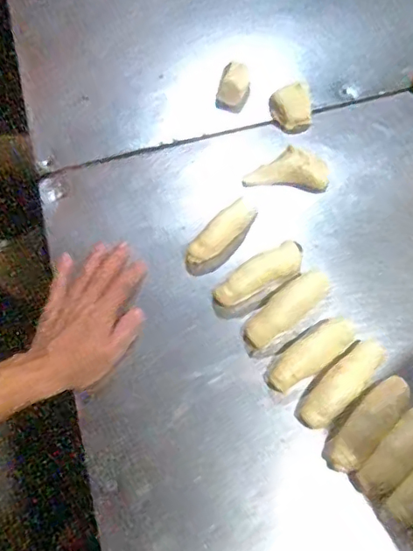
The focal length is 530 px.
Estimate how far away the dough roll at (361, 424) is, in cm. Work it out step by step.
Edge pixels: (404, 379), (332, 469)
True size ≈ 10.8 cm
Size in pixels = √((404 - 332)² + (469 - 379)²) = 115 px
Distance from the camera = focal length · true size / size in pixels = 530 · 10.8 / 115 = 49.8 cm
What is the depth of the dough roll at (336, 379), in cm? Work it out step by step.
Edge pixels: (380, 344), (302, 423)
True size ≈ 10.8 cm
Size in pixels = √((380 - 302)² + (423 - 344)²) = 111 px
Distance from the camera = focal length · true size / size in pixels = 530 · 10.8 / 111 = 51.6 cm
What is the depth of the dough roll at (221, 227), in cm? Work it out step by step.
Edge pixels: (188, 262), (251, 202)
True size ≈ 9.6 cm
Size in pixels = √((251 - 188)² + (262 - 202)²) = 87 px
Distance from the camera = focal length · true size / size in pixels = 530 · 9.6 / 87 = 58.5 cm
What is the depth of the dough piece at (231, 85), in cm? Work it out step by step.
Edge pixels: (241, 62), (227, 107)
True size ≈ 6.1 cm
Size in pixels = √((241 - 227)² + (107 - 62)²) = 47 px
Distance from the camera = focal length · true size / size in pixels = 530 · 6.1 / 47 = 68.8 cm
